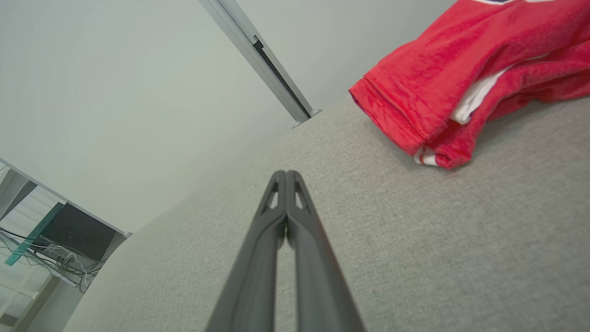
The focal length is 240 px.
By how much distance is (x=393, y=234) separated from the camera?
182 millimetres

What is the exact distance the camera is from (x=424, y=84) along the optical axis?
20.3 centimetres

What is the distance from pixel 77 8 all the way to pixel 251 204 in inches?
27.09

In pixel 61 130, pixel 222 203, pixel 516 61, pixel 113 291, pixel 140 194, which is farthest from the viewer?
pixel 140 194

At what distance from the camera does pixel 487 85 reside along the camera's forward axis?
166mm

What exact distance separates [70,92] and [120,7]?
323mm

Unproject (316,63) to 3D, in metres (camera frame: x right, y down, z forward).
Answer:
(0.056, -0.277, 0.641)

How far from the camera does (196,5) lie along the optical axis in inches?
21.69

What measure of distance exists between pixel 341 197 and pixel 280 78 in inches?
20.99

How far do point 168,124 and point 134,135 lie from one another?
0.135m

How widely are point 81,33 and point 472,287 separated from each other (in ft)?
2.935

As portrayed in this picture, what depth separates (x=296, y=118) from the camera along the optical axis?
741 millimetres

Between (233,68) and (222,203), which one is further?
(233,68)

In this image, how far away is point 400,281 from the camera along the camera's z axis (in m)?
0.160

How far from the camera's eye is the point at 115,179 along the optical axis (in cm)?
88.1

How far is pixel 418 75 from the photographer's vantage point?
0.685ft

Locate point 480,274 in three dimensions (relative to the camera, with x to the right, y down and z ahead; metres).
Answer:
(0.109, 0.064, 0.138)

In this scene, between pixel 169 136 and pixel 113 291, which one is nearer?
pixel 113 291

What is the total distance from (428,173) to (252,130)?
0.622 metres

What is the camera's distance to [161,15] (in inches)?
22.11

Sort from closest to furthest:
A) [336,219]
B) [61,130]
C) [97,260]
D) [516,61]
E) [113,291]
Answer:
[516,61]
[336,219]
[113,291]
[61,130]
[97,260]

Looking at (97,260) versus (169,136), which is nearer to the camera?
(169,136)

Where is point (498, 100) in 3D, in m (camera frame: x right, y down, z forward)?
(0.136, -0.044, 0.159)
